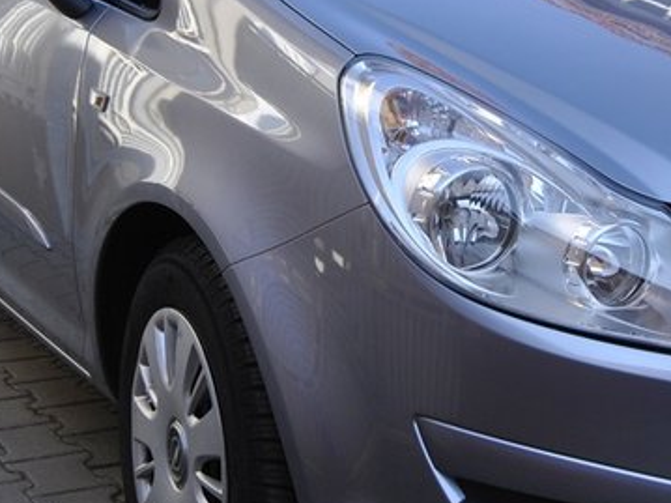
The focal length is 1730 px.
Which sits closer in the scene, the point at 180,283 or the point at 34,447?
the point at 180,283

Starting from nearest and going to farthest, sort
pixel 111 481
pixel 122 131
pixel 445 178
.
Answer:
pixel 445 178 < pixel 122 131 < pixel 111 481

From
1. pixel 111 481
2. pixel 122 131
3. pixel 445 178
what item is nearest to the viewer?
pixel 445 178

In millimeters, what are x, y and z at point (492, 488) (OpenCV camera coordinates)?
(219, 330, 2422)

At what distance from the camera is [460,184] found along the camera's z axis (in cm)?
246

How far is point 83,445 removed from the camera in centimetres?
422

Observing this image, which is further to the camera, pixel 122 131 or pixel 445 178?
pixel 122 131

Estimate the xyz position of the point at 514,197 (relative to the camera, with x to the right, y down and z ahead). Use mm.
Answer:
(253, -76, 2431)

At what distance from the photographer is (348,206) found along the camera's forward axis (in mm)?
2529

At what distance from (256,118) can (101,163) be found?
57cm

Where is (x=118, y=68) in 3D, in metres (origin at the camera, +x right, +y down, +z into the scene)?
(-0.41, -0.34, 3.26)

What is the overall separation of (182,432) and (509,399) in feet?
2.60

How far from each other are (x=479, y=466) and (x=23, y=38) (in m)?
1.80

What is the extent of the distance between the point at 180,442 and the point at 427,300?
29.4 inches

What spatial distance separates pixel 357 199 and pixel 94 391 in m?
2.26

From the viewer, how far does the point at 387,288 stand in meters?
2.45

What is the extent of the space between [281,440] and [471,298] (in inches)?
17.4

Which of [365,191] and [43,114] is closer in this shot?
[365,191]

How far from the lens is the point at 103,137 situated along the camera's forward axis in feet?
10.7

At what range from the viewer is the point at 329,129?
8.55ft

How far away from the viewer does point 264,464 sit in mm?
2688

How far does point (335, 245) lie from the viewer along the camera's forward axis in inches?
100

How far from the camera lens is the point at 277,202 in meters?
2.67
